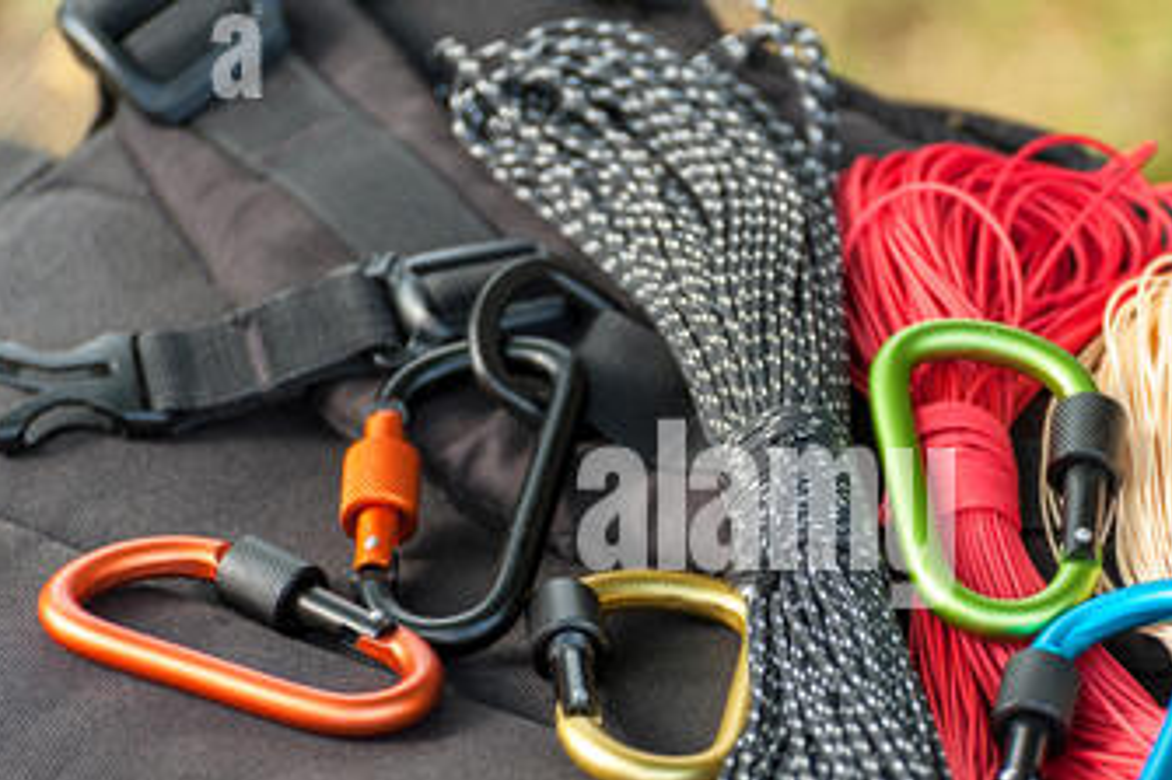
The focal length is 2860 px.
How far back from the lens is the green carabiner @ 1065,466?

Approximately 0.646 m.

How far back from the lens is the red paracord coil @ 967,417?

Approximately 0.661 m.

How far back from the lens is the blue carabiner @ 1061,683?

Approximately 0.600 m.

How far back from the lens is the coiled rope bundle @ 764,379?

Approximately 0.668 m.

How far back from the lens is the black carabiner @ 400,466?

Approximately 0.664 m.

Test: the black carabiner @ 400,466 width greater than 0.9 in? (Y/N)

Y

